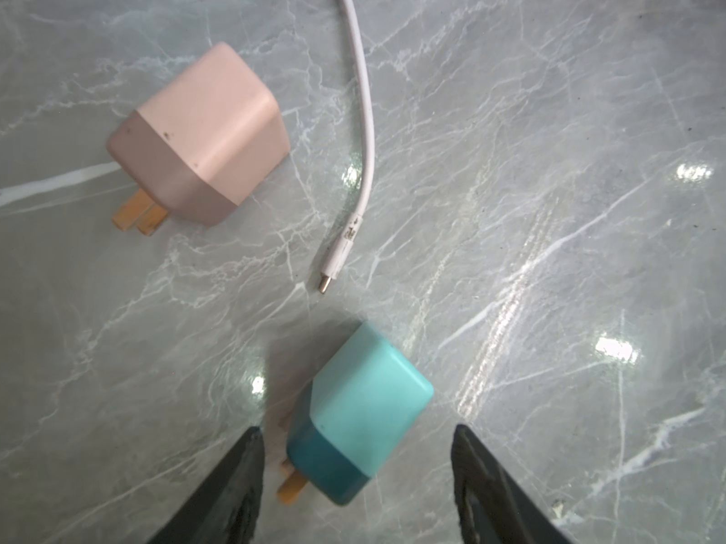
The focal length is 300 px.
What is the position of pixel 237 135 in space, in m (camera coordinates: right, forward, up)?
(-0.037, 0.090, 0.038)

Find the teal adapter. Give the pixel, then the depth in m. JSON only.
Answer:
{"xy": [360, 415], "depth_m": 0.093}

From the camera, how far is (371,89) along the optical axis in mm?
131

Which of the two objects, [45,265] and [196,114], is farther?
[45,265]

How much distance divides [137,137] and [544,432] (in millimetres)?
190

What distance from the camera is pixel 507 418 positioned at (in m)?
0.141

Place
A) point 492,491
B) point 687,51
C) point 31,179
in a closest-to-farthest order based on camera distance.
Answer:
point 492,491 → point 31,179 → point 687,51

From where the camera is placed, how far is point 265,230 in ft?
0.420

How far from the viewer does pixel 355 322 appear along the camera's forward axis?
5.22 inches

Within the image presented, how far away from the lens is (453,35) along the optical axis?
0.439 feet

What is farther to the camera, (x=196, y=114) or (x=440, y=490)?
(x=440, y=490)

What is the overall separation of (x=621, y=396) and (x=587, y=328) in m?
0.036

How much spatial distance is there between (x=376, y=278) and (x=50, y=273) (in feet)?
0.427

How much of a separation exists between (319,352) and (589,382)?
12.7 centimetres

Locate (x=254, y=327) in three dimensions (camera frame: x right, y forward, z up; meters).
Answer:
(-0.046, 0.128, -0.022)

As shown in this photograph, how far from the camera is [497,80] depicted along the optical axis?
136 millimetres

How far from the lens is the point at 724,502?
153mm

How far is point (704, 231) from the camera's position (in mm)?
149
